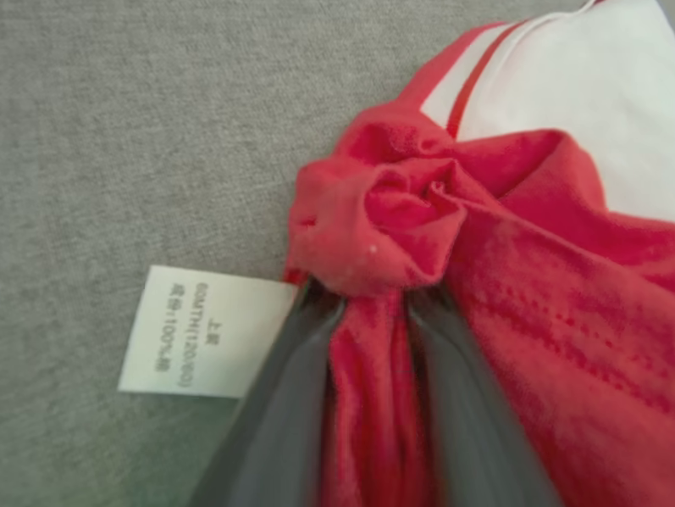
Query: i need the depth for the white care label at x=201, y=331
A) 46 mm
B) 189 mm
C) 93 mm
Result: C
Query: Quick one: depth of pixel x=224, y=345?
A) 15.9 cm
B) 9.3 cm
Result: B
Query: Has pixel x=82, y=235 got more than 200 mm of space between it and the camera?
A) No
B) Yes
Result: A
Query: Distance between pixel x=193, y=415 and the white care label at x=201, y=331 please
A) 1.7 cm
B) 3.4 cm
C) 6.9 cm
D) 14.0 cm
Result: A
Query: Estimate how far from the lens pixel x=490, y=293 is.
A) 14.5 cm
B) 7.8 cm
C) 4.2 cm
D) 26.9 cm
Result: B
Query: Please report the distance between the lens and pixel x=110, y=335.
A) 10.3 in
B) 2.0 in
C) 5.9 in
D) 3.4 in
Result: D
